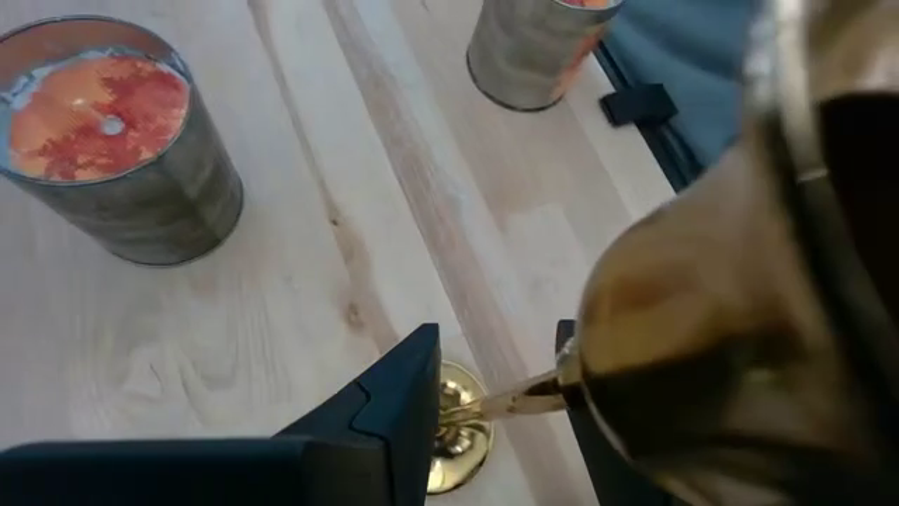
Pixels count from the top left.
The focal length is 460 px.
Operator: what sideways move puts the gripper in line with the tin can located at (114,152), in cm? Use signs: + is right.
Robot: -14.1
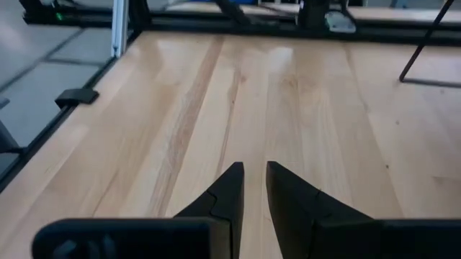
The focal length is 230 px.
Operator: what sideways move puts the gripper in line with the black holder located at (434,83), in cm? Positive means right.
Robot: 31.2
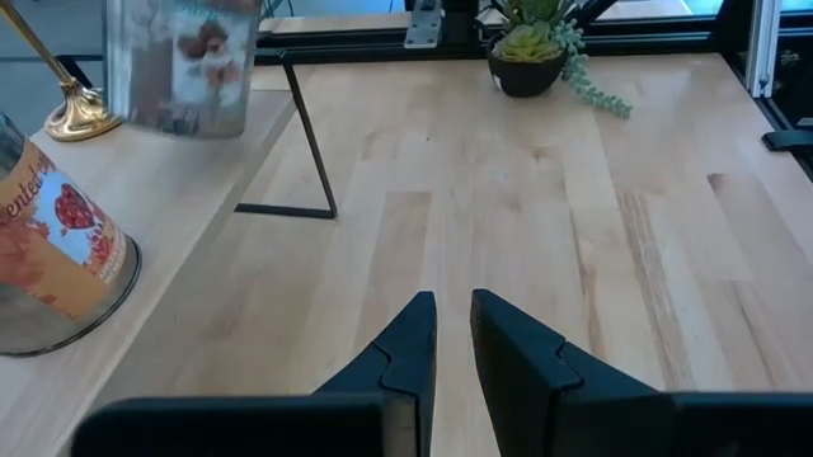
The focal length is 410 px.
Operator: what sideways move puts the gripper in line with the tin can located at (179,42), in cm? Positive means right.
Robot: -13.8
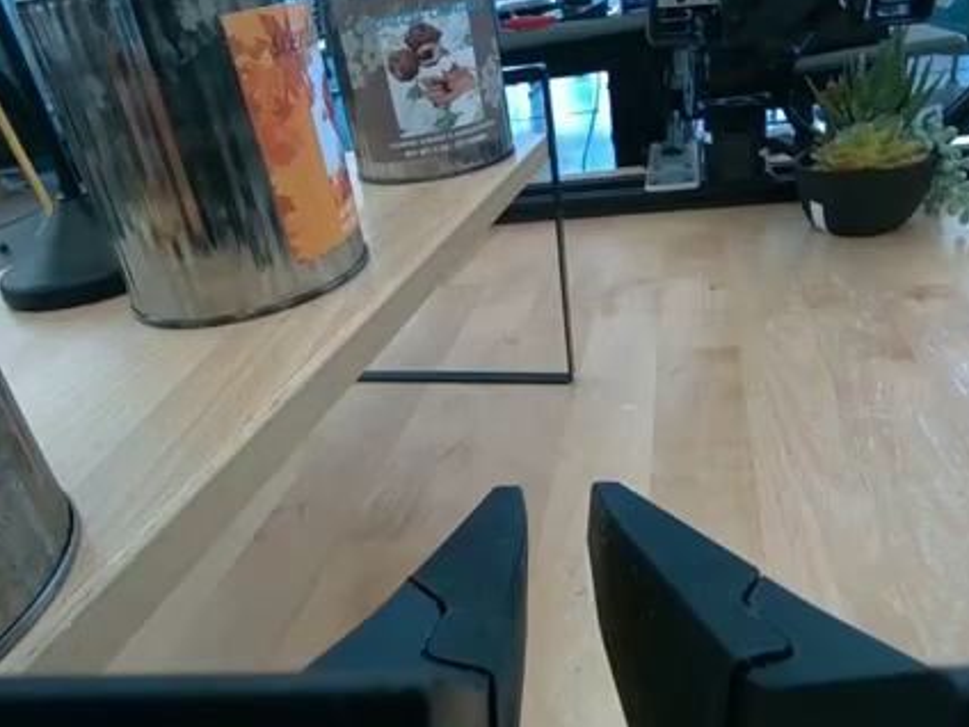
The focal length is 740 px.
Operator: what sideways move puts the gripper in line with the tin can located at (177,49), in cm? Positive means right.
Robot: -8.1
